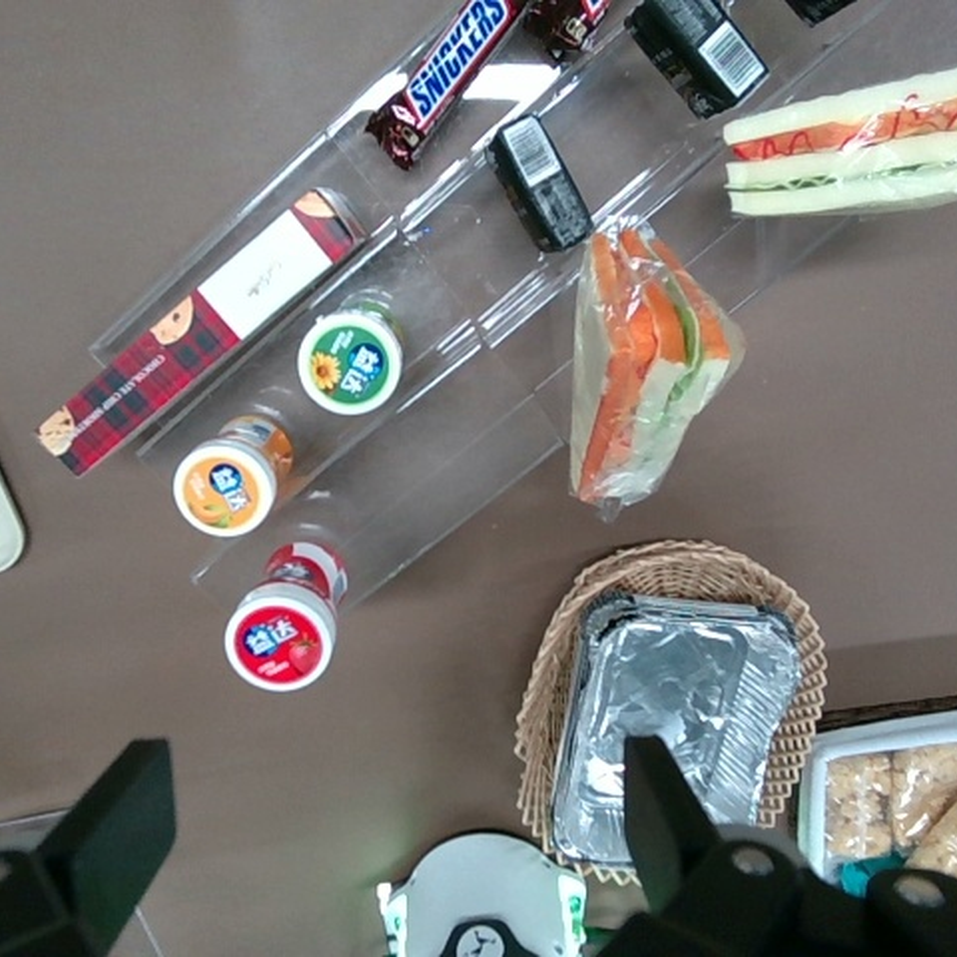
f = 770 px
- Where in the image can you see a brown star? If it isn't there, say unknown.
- unknown
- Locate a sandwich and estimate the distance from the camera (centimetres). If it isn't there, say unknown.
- (908,132), 34.1 cm
